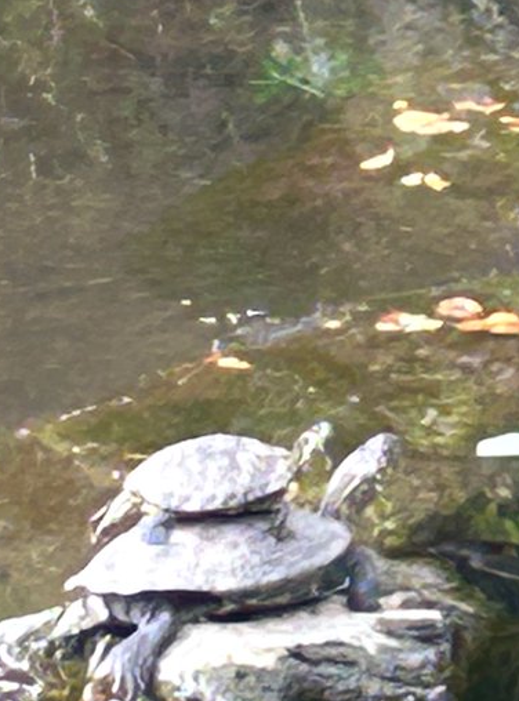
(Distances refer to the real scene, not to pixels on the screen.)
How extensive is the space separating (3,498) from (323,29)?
2.96 m

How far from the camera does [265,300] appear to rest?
470 centimetres

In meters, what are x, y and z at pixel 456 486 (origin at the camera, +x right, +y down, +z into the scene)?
(0.40, 0.27, 3.88)

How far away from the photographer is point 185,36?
6516mm

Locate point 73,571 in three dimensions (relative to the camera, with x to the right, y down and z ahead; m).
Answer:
(-0.36, 0.43, 3.76)

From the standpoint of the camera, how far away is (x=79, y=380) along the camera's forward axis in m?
4.40

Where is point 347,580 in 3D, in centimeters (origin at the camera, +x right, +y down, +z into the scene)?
(16, 42, 351)

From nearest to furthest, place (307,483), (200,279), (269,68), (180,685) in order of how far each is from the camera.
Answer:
(180,685), (307,483), (200,279), (269,68)

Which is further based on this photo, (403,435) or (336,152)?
(336,152)

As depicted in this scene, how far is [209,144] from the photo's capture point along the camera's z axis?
18.5ft

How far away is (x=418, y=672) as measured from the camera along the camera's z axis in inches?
132

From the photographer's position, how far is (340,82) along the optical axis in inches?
237

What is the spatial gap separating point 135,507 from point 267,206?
166 centimetres

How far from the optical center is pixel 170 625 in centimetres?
337

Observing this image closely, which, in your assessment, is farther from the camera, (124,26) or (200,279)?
(124,26)

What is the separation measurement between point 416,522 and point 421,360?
63cm

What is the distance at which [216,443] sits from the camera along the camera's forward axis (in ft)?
11.1

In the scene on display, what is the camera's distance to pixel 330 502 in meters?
3.56

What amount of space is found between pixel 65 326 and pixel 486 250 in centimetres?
107

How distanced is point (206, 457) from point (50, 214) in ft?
6.64

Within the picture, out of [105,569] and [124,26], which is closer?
[105,569]

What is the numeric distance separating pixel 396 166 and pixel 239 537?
2217 mm

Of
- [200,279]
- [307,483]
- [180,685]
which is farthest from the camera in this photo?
[200,279]
